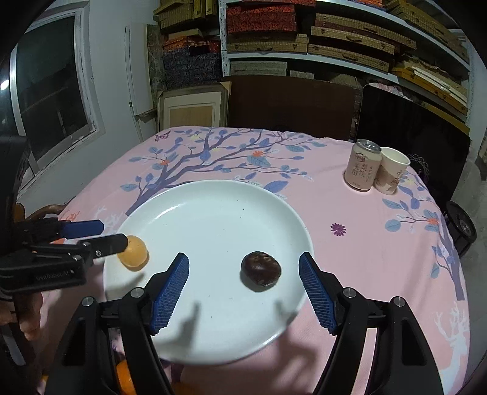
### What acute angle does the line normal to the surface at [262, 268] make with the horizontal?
86°

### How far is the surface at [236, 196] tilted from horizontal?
40°

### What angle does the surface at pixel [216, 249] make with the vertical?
89°

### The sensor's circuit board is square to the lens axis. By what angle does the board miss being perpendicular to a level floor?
40°

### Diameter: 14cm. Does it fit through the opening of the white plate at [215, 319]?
yes

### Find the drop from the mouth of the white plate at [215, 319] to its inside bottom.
3cm

